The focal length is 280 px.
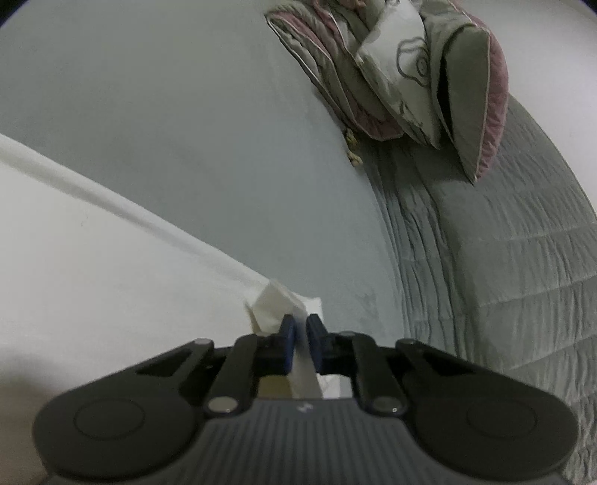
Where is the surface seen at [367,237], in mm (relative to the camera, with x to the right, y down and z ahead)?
(102, -29, 454)

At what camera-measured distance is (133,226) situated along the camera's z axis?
4.10 inches

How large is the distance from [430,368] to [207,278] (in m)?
0.113

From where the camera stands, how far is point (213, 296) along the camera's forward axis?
0.139 meters

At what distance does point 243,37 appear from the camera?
10.62 inches

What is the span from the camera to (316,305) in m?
0.239

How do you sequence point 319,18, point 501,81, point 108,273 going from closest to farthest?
1. point 108,273
2. point 501,81
3. point 319,18

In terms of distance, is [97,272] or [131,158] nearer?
[97,272]

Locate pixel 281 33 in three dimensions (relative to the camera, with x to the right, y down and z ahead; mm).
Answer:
(-51, -457, 434)

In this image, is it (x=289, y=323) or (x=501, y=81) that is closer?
(x=289, y=323)

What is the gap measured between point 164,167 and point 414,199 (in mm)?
618

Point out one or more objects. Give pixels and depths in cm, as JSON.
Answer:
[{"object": "bed", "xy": [186, 131], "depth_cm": 14.9}, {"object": "white cloth", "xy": [112, 284], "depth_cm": 8.9}]

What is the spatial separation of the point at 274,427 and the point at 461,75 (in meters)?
0.632

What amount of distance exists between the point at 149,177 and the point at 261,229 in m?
0.093

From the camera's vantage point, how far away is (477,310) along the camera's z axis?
471 mm

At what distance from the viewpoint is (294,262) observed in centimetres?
22.7

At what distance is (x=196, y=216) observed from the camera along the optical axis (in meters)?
0.143

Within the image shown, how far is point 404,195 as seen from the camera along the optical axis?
64.9 cm
